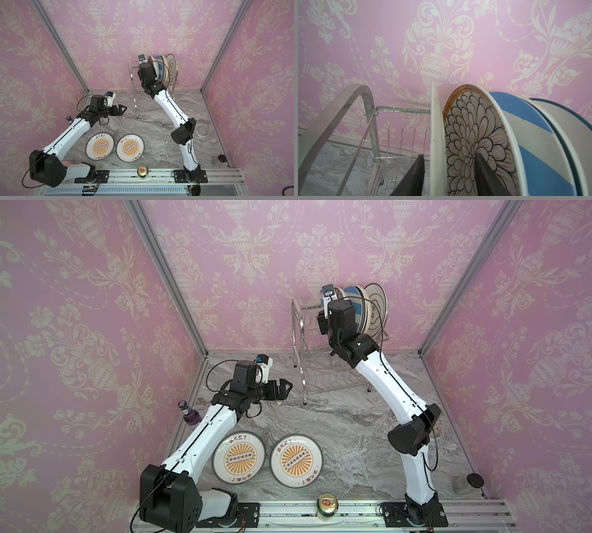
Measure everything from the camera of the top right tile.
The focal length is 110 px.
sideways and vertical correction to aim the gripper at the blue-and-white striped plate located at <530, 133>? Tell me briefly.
Roughly 8.8 cm right and 0.1 cm up.
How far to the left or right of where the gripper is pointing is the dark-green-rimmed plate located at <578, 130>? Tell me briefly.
Around 17.3 cm right.
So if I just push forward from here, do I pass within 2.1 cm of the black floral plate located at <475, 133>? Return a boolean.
false
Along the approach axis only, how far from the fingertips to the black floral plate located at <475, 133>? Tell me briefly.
4.6 cm more.
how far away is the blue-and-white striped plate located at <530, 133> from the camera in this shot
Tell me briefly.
It's roughly 11.9 cm from the lens.
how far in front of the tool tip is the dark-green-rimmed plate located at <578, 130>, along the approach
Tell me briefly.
4.9 cm from the fingertips.
